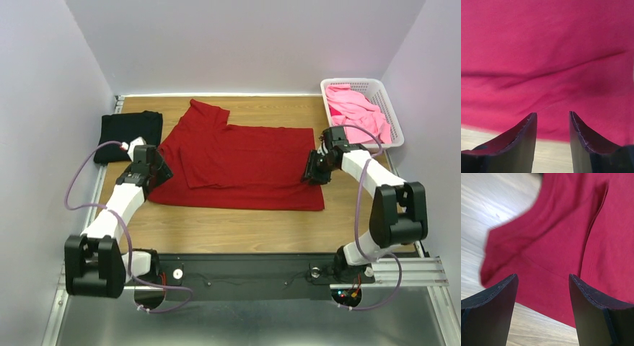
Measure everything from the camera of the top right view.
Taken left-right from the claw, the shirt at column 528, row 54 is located 3 cm left.
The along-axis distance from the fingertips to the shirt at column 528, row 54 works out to 7 cm.
